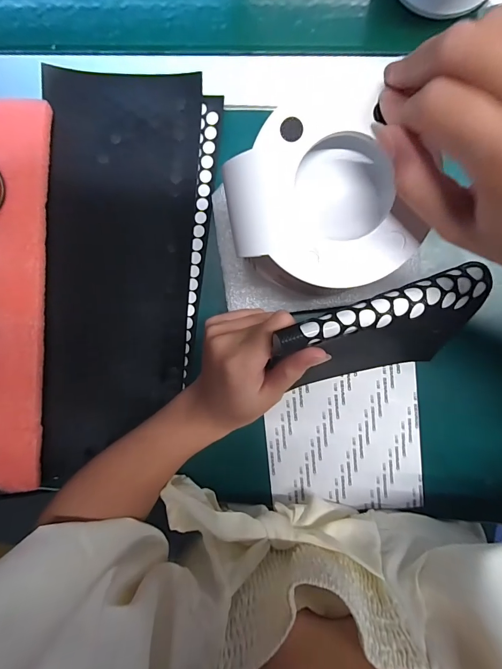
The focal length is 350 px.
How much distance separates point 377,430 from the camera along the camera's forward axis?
1.019 ft

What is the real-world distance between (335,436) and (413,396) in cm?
7.7

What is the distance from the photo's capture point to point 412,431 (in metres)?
0.309

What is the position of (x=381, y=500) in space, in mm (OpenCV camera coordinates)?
(118, 149, 316)

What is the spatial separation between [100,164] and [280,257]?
217 mm

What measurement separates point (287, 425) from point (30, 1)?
0.425 m

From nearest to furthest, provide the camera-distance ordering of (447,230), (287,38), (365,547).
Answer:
1. (447,230)
2. (365,547)
3. (287,38)

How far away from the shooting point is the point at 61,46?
11.84 inches

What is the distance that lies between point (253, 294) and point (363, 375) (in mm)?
123

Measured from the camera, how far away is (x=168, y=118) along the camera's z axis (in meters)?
0.290

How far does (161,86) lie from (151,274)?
152 mm

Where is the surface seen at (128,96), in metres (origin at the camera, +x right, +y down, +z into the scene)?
(-0.101, -0.197, 0.290)

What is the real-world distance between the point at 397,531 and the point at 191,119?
36.2 centimetres

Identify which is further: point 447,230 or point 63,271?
point 63,271

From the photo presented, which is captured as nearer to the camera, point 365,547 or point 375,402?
point 365,547

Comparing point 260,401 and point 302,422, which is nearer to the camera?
point 260,401

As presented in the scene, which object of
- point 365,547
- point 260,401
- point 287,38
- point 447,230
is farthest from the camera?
point 287,38

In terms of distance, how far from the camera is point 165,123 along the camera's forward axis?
29.1 centimetres

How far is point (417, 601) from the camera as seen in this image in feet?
0.702

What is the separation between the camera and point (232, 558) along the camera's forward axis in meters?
0.255

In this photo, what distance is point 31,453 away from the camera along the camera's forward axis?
11.98 inches

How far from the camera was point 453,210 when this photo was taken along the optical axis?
14.0cm

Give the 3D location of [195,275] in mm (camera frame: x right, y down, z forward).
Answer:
(-49, -52, 309)
